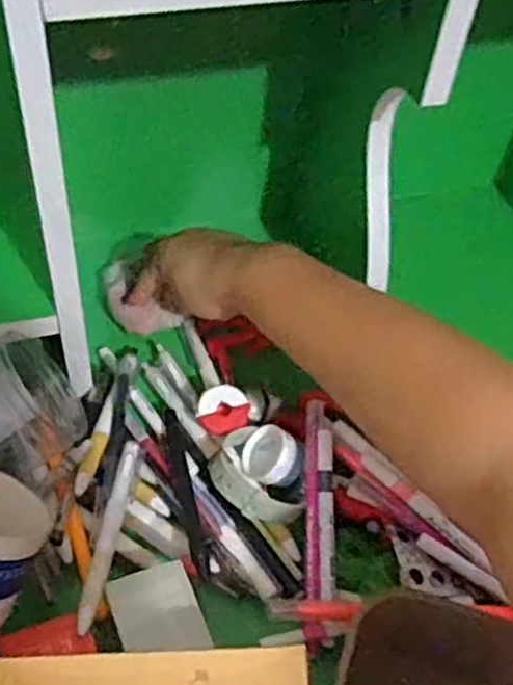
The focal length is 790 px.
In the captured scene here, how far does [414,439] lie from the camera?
0.393 metres

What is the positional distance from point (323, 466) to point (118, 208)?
0.990ft

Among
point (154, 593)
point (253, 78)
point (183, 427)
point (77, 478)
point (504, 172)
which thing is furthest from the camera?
point (504, 172)

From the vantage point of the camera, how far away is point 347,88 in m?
0.644

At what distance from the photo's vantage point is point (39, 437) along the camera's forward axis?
525 mm

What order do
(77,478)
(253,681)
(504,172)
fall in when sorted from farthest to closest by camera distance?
1. (504,172)
2. (77,478)
3. (253,681)

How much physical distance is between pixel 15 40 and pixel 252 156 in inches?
13.14

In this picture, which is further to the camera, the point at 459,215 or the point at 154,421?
the point at 459,215

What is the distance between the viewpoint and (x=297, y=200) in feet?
2.359

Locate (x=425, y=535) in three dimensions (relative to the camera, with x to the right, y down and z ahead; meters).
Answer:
(0.107, 0.124, 0.495)

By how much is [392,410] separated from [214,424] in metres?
0.170

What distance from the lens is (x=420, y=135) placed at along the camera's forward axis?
0.802 m

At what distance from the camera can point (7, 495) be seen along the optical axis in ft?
1.423

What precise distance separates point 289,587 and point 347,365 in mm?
157

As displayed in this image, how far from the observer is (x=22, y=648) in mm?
430

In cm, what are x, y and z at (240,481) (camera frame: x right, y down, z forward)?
(-1.1, 9.2, 50.6)

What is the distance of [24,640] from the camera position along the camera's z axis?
435 millimetres

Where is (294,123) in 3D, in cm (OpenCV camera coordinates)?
(3.0, -17.8, 66.6)

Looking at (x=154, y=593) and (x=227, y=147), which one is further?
(x=227, y=147)

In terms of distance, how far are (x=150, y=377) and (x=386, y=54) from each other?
301 mm

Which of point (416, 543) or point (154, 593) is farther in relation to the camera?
point (416, 543)

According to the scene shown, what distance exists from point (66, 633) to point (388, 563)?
0.201 m

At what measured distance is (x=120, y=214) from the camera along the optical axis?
0.679 metres
